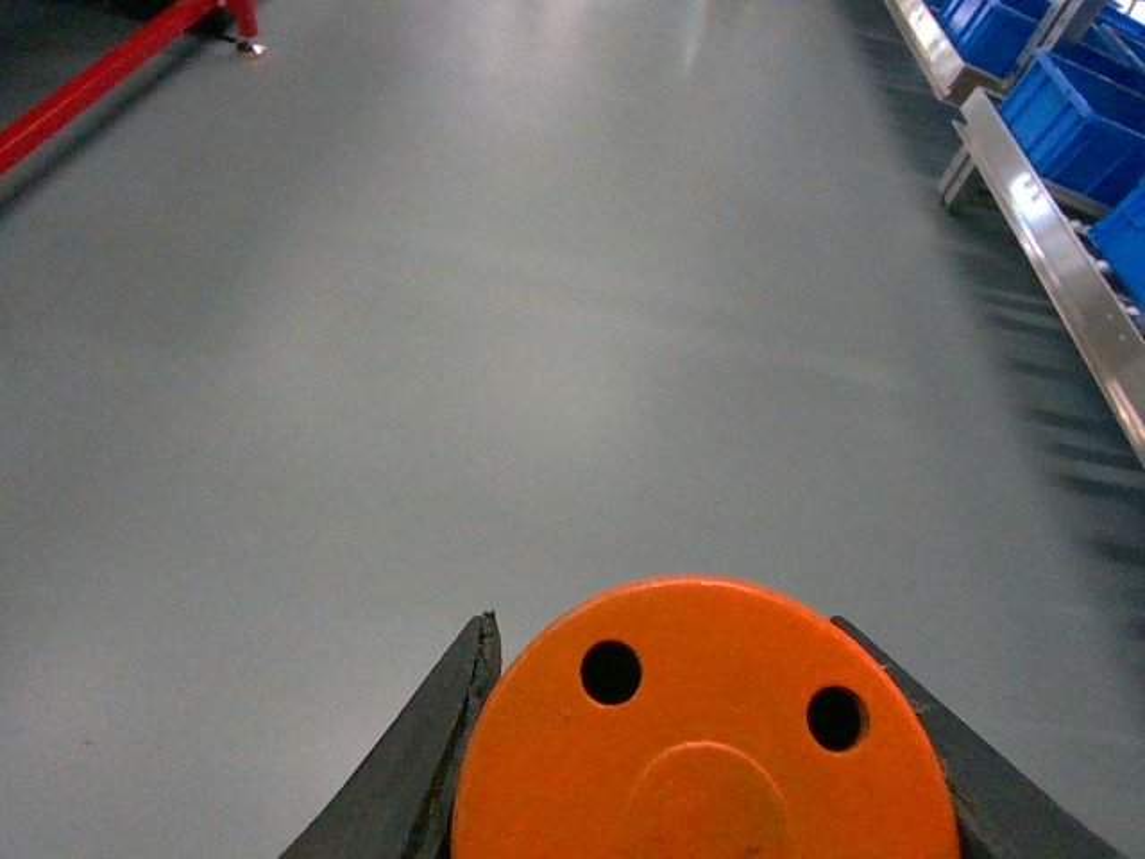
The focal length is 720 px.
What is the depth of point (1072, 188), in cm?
166.7
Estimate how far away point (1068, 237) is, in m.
1.492
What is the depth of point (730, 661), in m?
0.067
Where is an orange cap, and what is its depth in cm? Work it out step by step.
Pixel: (693, 716)
Edge pixels: (480, 717), (915, 717)
Span in pixels = 915 - 480 = 435 px
Physical span ≈ 4.1 cm
Distance from the camera = focal length * physical span / span in pixels = 720 * 4.1 / 435 = 6.8 cm
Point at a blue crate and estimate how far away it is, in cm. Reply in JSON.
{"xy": [1079, 124], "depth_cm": 156.3}
